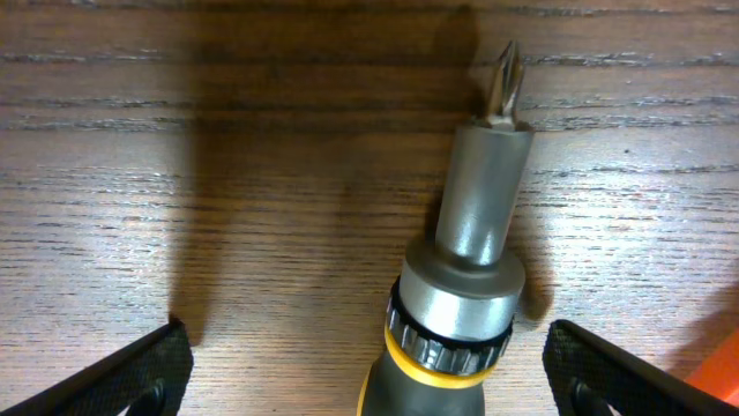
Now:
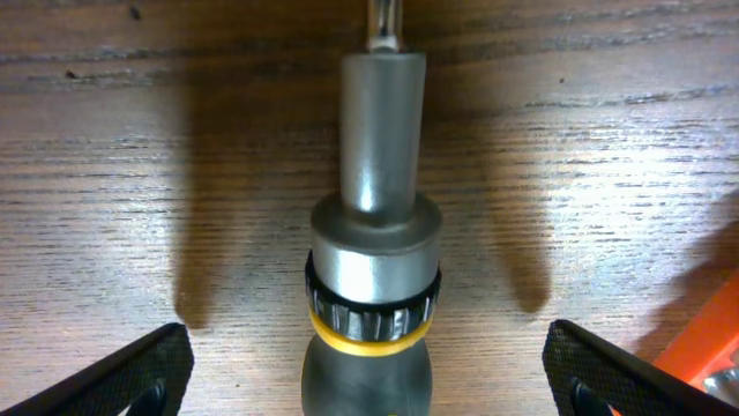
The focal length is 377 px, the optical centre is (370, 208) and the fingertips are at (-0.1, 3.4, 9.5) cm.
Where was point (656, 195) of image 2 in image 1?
[690, 250]
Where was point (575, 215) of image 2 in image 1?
[618, 263]
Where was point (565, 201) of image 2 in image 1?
[611, 251]
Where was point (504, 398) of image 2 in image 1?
out of view
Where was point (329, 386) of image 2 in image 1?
[395, 411]
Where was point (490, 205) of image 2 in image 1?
[545, 251]
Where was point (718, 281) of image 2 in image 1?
[732, 326]
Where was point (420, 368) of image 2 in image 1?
[476, 400]
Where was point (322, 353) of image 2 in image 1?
[393, 378]
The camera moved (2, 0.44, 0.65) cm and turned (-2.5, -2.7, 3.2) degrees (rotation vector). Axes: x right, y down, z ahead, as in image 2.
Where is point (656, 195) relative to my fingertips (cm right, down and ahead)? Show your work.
Same point in image 1: (690, 250)
Lens distortion: small
Without the rotation = (690, 250) rotated by (2.5, 2.7, -3.2) degrees = (722, 216)
Shift in x = 722 - 656 = 66 px
Pixels from centre = 722 - 370 = 352 px
Depth = (focal length · move right - pixels from centre · move ahead) / shift = (377 · 2 - 352 · 0.65) / 66 = (754 - 228.8) / 66 = 525.2 / 66 = 8.0 cm
Right of the camera = (x - centre x) · depth / focal length = (656 - 370) · 8.0 / 377 = 6.1 cm
Down from the camera = (y - centre y) · depth / focal length = (195 - 208) · 8.0 / 377 = -0.3 cm
Offset = (right, down, depth) - fingertips = (6.1, -0.3, 8.0) - (-0.1, 3.4, 9.5) = (6.2, -3.7, -1.5) cm
Between the fingers? no
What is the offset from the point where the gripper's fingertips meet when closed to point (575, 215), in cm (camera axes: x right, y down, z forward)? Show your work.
Same point in image 1: (618, 263)
Lens distortion: small
Without the rotation = (618, 263) rotated by (2.5, 2.7, -3.2) degrees = (645, 233)
Shift in x = 645 - 575 = 70 px
Pixels from centre = 645 - 370 = 275 px
Depth = (focal length · move right - pixels from centre · move ahead) / shift = (377 · 2 - 275 · 0.65) / 70 = (754 - 178.75) / 70 = 575.25 / 70 = 8.2 cm
Right of the camera = (x - centre x) · depth / focal length = (575 - 370) · 8.2 / 377 = 4.5 cm
Down from the camera = (y - centre y) · depth / focal length = (215 - 208) · 8.2 / 377 = 0.2 cm
Offset = (right, down, depth) - fingertips = (4.5, 0.2, 8.2) - (-0.1, 3.4, 9.5) = (4.6, -3.2, -1.3) cm
Between the fingers? no
